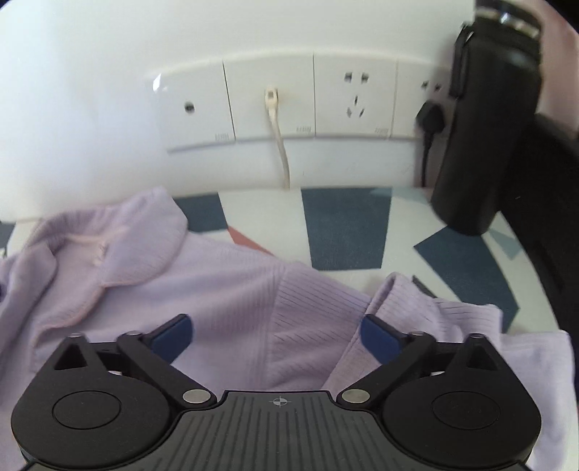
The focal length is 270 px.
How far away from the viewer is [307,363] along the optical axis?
0.160m

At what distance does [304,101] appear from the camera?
0.245 m

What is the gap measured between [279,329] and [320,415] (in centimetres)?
12.8

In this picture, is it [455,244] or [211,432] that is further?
[455,244]

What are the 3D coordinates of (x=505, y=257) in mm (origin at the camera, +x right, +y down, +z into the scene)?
(254, 7, 219)

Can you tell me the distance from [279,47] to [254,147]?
4.60 inches

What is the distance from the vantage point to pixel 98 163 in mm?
296

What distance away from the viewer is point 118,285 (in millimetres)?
205

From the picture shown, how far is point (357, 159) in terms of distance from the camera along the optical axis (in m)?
0.292

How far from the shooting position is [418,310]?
163 millimetres

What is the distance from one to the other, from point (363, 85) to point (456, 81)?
0.097 m

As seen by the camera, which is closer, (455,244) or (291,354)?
(291,354)

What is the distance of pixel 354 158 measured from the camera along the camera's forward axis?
0.291m

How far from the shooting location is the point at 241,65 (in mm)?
218

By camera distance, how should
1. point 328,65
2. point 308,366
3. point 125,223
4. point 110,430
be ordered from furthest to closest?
point 125,223
point 328,65
point 308,366
point 110,430

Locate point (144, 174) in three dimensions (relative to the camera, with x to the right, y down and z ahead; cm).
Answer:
(-17.2, -9.9, 31.2)

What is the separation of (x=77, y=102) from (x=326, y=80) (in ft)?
0.984

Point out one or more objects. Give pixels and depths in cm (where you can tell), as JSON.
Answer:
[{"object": "collar", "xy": [119, 246], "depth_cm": 21.7}, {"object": "sockets", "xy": [295, 112], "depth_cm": 25.4}, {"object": "black bottle", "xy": [485, 127], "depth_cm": 16.6}, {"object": "tabletop", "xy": [344, 228], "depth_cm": 26.3}, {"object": "black plug", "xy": [431, 120], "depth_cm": 23.3}, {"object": "white cable", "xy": [279, 145]}]
